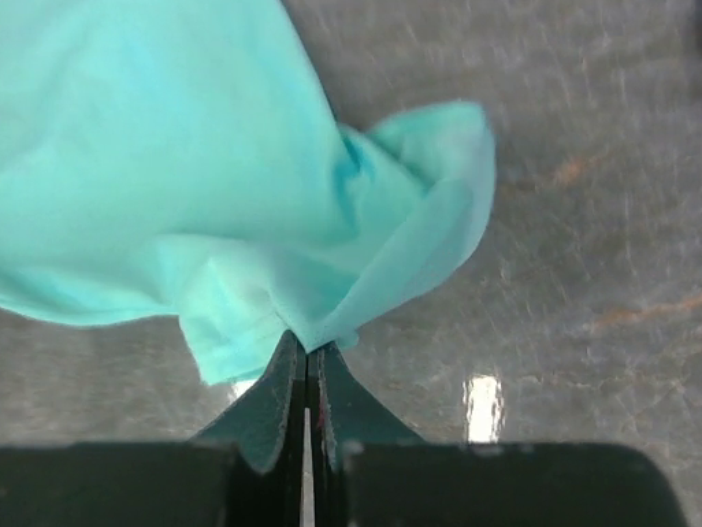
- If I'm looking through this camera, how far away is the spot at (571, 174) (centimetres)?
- Around 36.6 cm.
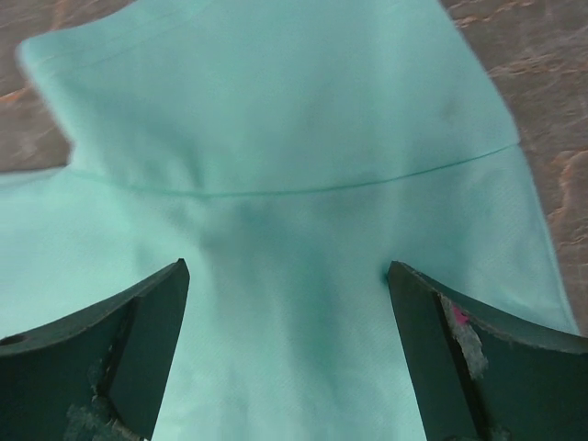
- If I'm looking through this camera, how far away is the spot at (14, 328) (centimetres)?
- Around 18.7 cm.
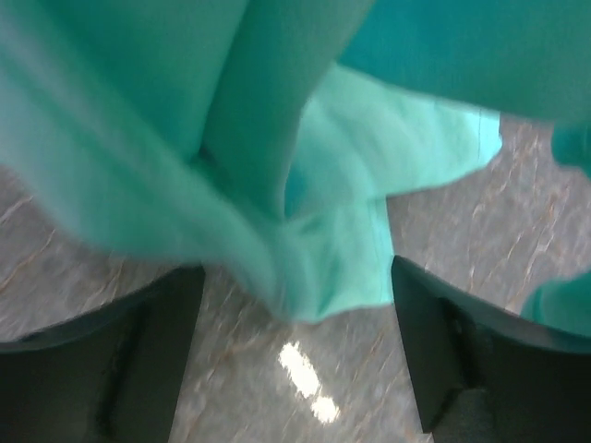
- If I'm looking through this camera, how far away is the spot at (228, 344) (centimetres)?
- Around 17.4 cm.
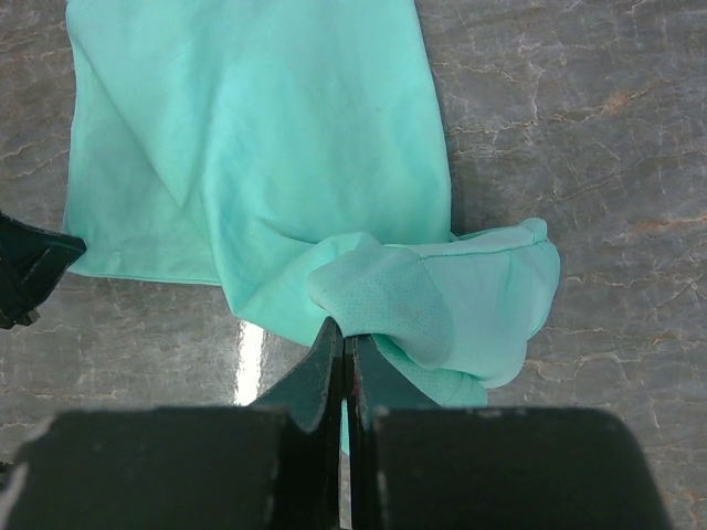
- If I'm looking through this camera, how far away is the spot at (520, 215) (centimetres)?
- Around 34.0 cm.
